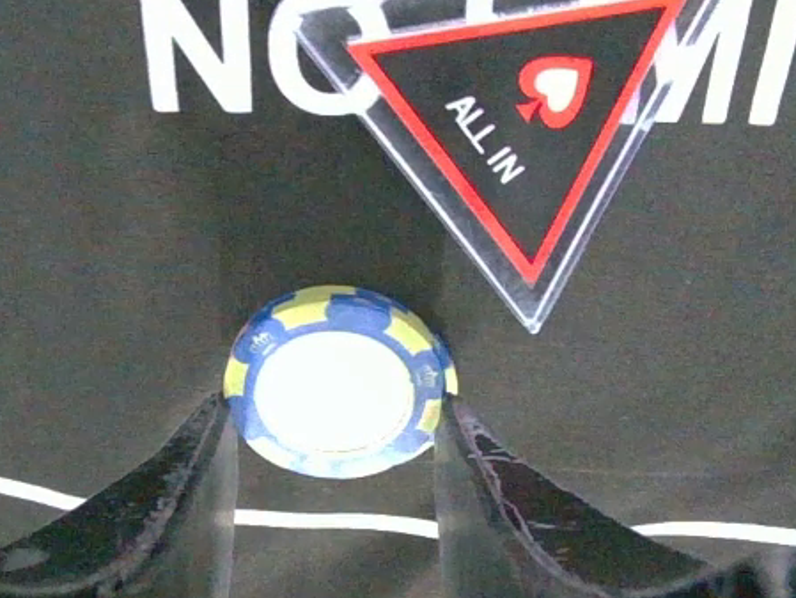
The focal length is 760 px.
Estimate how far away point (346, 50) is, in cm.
12.7
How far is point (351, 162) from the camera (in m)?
0.140
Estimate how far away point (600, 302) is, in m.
0.150
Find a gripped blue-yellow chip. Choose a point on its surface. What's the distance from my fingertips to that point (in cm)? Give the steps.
Where the fingertips would meet: pixel (342, 412), depth ~ 14.9 cm
Gripped blue-yellow chip: pixel (343, 382), depth ~ 13.4 cm
Ahead = object depth - fingertip depth = 13.4 - 14.9 = -1.5 cm
Right of the fingertips ~ 0.0 cm
Down from the fingertips ~ -0.7 cm
Total distance = sqrt(ahead**2 + right**2 + down**2) = sqrt((-1.5)**2 + 0.0**2 + (-0.7)**2) = 1.7 cm
